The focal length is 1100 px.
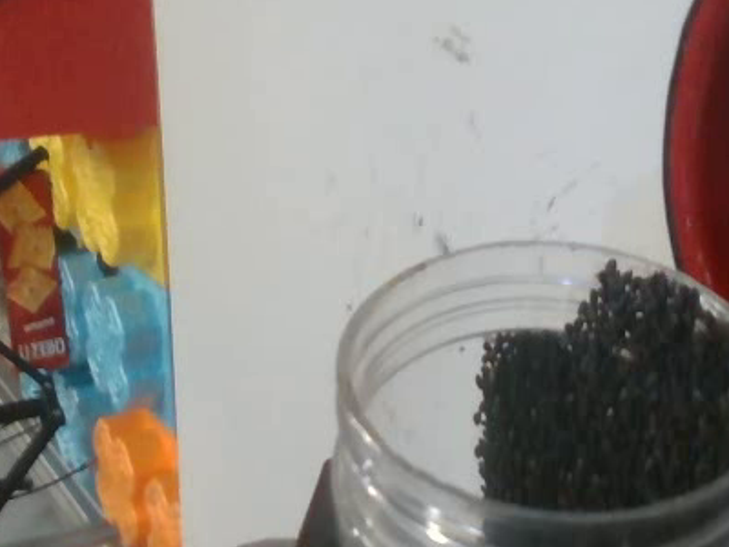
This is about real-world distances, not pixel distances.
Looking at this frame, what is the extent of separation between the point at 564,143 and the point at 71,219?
773mm

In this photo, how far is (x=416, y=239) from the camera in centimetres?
46.5

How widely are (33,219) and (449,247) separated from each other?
29.79 inches

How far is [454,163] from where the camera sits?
434 mm

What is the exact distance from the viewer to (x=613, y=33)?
1.165 feet

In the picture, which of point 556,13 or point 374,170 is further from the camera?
point 374,170

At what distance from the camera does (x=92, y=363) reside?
42.37 inches

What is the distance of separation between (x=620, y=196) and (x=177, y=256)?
1.272ft

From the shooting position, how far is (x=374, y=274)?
1.629ft

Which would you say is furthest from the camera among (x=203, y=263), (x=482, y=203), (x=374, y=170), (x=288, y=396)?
(x=203, y=263)

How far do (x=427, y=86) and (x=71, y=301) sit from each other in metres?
0.743

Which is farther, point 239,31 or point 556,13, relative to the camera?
point 239,31

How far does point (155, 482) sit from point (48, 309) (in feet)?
0.824

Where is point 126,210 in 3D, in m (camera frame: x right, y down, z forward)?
(-0.208, -0.055, 0.959)

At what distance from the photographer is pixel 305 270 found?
1.813ft

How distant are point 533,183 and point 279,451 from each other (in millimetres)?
273

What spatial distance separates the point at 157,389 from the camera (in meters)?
1.014

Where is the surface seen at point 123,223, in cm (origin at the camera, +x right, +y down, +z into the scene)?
(-21.2, -4.4, 96.1)

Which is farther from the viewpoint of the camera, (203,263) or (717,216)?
(203,263)

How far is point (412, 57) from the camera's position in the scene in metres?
0.448

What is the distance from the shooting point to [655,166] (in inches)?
13.72

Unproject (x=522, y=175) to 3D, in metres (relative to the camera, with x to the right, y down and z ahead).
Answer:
(0.057, -0.035, 0.402)

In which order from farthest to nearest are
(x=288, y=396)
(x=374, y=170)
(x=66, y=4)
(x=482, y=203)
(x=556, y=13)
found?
(x=66, y=4), (x=288, y=396), (x=374, y=170), (x=482, y=203), (x=556, y=13)
